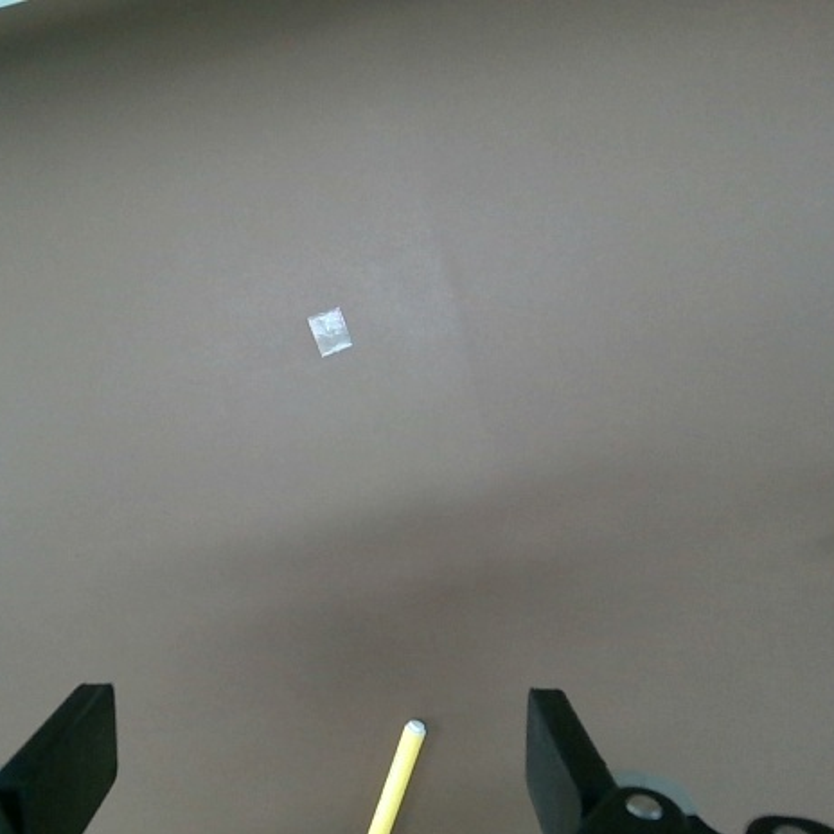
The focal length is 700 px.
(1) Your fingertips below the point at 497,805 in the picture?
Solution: No.
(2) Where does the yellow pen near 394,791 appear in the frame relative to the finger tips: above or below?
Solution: The yellow pen near 394,791 appears below the finger tips in the frame.
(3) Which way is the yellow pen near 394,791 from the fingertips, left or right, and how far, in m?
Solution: The lateral move that lines the hand up with the yellow pen near 394,791 is 0.030 m right.
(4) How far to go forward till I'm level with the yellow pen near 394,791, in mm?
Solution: Along the tool axis, the yellow pen near 394,791 sits beyond the tool tip by 331 mm.
